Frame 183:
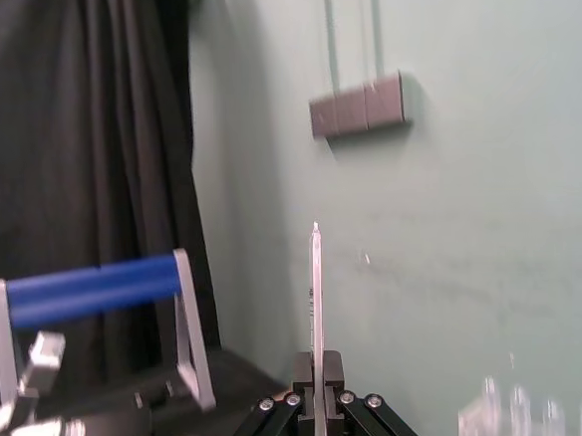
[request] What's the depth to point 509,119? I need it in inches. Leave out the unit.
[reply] 24
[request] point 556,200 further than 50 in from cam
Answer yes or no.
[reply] no
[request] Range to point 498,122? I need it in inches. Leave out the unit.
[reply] 25
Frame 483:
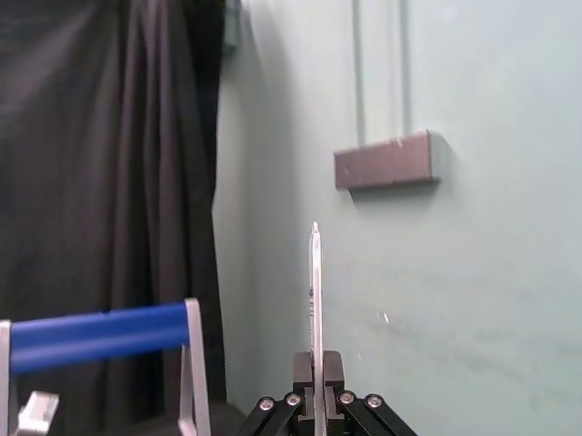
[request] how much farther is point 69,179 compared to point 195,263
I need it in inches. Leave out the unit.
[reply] 6
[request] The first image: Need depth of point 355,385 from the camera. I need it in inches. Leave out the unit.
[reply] 39
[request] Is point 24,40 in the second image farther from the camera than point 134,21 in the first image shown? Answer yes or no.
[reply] yes
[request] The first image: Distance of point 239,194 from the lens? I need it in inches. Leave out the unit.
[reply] 52
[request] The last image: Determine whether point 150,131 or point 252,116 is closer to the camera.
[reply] point 150,131
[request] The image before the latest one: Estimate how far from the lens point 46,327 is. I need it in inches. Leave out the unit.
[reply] 45
